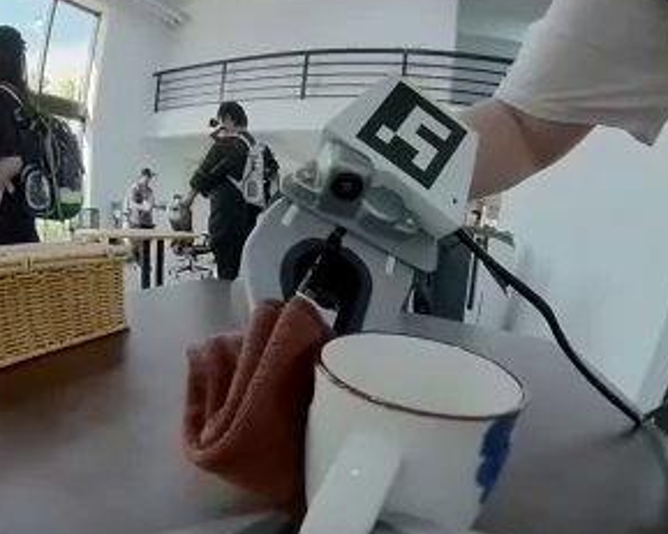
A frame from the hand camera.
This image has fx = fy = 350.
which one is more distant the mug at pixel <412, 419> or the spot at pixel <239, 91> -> The farther one is the spot at pixel <239, 91>.
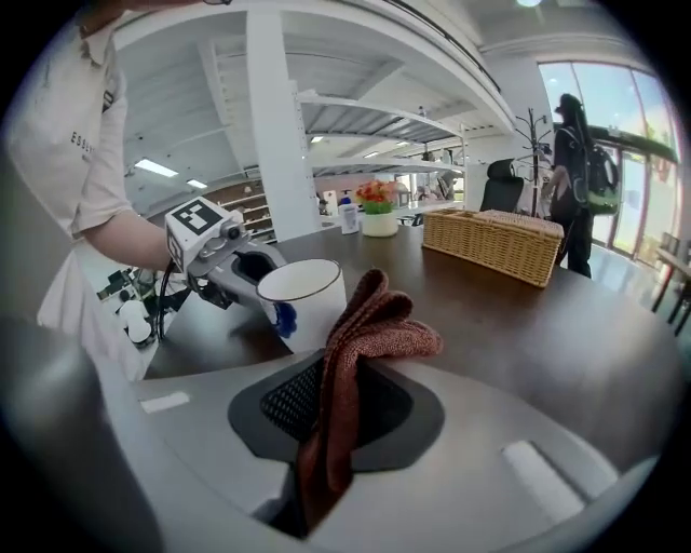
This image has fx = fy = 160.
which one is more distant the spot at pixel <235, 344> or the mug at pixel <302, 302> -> The farther one is the spot at pixel <235, 344>.
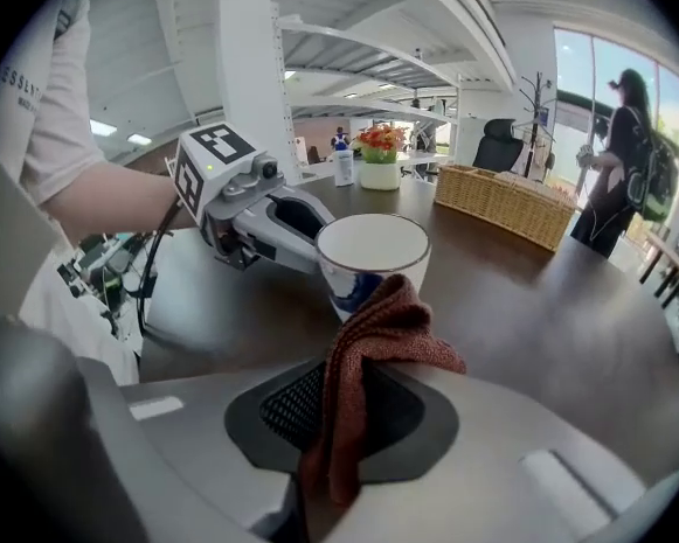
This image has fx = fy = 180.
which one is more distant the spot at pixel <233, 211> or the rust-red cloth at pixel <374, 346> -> The farther one is the spot at pixel <233, 211>.
